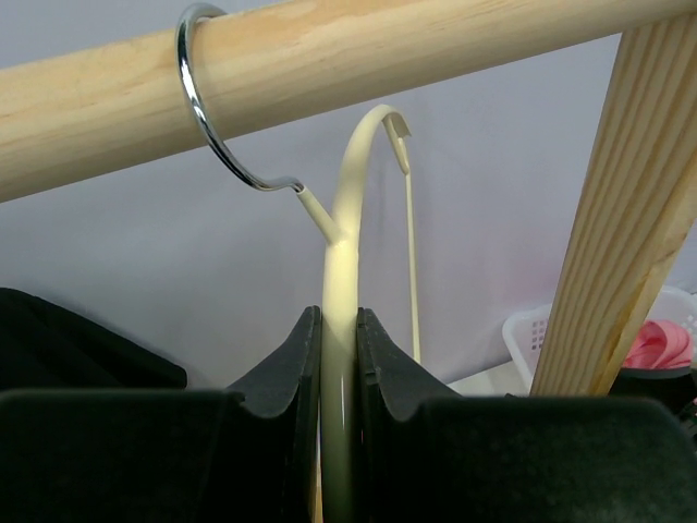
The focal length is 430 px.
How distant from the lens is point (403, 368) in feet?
0.301

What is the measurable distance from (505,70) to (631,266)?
8.96 inches

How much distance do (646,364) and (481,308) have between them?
207mm

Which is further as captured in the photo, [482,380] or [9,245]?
[482,380]

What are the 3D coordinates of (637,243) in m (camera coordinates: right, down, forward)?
(0.139, -0.011, 0.203)

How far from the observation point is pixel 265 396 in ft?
0.246

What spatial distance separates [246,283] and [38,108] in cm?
32.3

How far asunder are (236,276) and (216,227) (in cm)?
6.0

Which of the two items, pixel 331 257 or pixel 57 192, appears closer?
pixel 331 257

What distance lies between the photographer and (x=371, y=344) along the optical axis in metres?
0.107

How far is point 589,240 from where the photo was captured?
9.22 inches

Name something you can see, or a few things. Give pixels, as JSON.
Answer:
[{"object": "cream hanger", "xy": [345, 241]}, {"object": "wooden rail", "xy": [414, 56]}]

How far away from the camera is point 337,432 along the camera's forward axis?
107 millimetres

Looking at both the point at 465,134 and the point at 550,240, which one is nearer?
the point at 465,134

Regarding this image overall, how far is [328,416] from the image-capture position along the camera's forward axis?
0.359 ft

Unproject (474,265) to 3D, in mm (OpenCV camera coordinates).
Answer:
(147, 0, 501)

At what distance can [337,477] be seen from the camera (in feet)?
0.337

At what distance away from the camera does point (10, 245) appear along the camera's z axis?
0.328m
